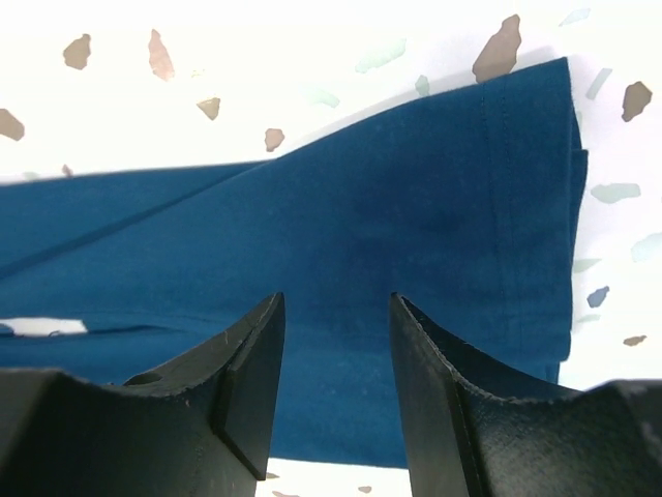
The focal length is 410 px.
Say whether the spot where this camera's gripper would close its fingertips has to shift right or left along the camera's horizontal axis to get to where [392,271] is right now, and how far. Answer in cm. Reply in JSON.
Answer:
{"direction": "right", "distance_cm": 2.6}

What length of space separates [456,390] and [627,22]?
0.137 metres

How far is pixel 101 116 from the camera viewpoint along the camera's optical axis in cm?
18.6

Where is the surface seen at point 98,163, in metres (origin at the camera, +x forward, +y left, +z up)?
(0.198, 0.118, 0.045)

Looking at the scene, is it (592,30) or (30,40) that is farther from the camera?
(30,40)

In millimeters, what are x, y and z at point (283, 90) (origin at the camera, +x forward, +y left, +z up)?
(163, 22, 66)

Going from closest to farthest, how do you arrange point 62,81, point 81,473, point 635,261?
point 81,473 → point 635,261 → point 62,81

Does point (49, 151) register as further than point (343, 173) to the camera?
Yes

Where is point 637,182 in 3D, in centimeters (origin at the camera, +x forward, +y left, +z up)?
(14.9, -11.0, 2.7)

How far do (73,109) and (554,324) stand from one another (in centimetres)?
24.1

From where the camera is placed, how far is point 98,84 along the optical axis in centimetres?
17.9

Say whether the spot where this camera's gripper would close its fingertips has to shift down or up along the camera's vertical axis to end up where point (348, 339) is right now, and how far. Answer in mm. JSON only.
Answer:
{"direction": "down", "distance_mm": 25}

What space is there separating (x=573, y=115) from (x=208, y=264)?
6.62 inches

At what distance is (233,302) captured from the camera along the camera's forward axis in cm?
20.9

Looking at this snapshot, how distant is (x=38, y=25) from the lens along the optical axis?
6.82 inches

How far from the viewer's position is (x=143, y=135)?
0.185m

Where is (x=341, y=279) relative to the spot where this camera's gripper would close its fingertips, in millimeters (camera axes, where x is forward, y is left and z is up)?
(45, -3, 6)

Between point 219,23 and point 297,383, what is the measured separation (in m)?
0.181

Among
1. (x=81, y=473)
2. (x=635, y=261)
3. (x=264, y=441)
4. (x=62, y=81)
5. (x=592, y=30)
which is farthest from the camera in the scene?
(x=62, y=81)

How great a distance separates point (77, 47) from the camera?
174 mm

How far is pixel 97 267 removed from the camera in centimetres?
21.6

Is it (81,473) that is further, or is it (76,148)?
(76,148)

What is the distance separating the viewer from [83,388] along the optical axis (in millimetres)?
39

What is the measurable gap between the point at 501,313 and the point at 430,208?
59 mm

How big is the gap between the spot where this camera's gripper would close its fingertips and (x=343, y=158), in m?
0.059

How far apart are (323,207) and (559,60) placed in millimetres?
102

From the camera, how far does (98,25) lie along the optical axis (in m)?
0.167
